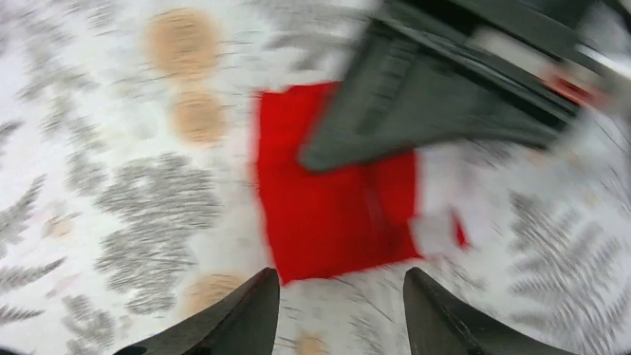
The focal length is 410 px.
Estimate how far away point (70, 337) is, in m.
0.206
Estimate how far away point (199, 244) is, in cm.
22.1
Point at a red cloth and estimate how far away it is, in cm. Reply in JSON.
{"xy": [337, 213], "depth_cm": 23.2}
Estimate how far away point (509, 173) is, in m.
0.264
